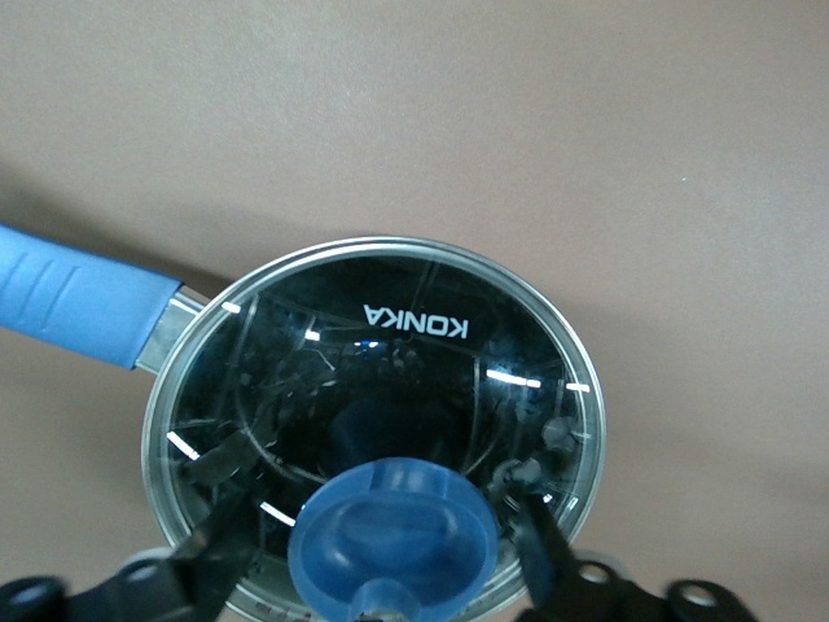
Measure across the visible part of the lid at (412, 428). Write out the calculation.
Physical size: about 17.1 cm
Opposite edges: (145, 428), (602, 428)
Size in pixels = 602 - 145 = 457 px
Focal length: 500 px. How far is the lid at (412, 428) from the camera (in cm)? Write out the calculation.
Depth = focal length * physical size / size in pixels = 500 * 17.1 / 457 = 18.7 cm
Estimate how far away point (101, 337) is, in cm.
17.8
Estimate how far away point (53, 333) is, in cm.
17.5
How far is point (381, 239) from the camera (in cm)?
17.6
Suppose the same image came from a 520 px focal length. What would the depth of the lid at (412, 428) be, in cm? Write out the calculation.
Depth = focal length * physical size / size in pixels = 520 * 17.1 / 457 = 19.5 cm
